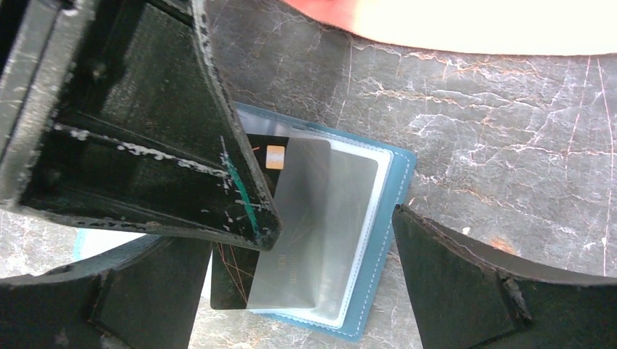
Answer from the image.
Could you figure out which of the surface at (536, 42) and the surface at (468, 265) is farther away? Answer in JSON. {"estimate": "surface at (536, 42)"}
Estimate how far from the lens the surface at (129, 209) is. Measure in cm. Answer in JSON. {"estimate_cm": 9.4}
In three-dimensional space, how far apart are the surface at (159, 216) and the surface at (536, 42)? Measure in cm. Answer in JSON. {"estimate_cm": 19.2}
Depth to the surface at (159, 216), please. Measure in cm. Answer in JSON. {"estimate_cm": 10.0}
